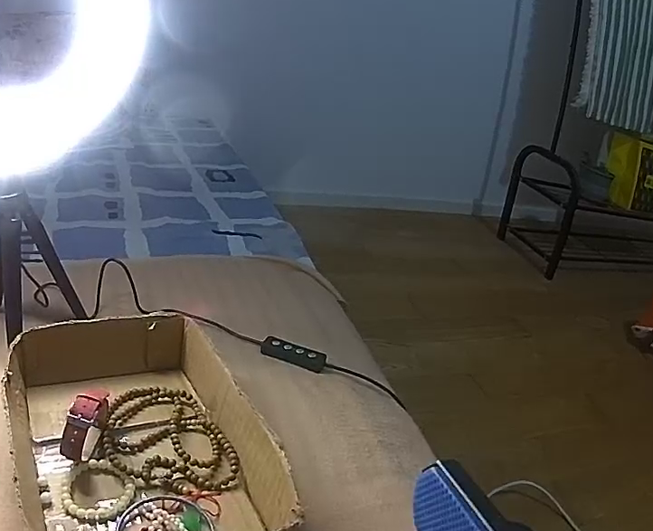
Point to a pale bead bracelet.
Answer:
[99,494]

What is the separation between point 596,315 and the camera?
1.661m

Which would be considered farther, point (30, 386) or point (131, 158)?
point (131, 158)

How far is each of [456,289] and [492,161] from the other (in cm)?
83.4

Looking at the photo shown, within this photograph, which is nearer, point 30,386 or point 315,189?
point 30,386

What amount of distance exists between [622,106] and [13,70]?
2.019 m

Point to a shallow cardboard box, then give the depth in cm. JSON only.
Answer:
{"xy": [270, 442], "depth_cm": 38.5}

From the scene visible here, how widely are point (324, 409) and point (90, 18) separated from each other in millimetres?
409

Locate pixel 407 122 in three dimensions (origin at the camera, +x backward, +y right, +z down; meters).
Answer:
(-2.019, 0.317, -0.523)

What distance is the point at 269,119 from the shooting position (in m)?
1.831

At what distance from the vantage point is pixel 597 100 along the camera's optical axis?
5.763 feet

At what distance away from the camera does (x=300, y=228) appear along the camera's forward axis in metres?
1.842

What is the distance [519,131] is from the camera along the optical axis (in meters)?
2.214

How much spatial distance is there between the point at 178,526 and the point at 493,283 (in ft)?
4.966

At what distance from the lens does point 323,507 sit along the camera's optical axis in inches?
16.32

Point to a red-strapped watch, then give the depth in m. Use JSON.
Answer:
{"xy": [85, 424], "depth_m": 0.365}

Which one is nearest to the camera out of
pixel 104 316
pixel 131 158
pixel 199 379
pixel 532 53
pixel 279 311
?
pixel 199 379

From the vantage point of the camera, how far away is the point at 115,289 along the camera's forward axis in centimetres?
65.0

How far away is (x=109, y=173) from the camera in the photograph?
3.553 feet

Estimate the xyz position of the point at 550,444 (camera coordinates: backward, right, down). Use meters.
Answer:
(-1.074, 0.493, 0.359)
